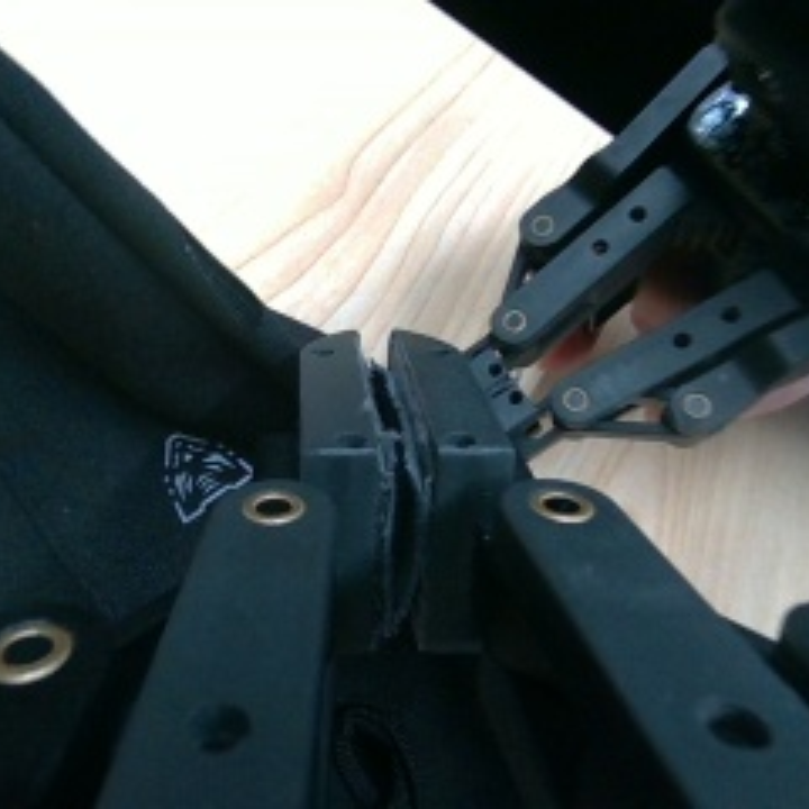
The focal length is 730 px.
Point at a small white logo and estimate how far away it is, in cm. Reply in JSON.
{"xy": [207, 470], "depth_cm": 16.5}
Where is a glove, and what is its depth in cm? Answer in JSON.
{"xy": [28, 396], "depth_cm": 15.9}
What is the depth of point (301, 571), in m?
0.067
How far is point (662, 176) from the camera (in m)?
0.156
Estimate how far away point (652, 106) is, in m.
0.158
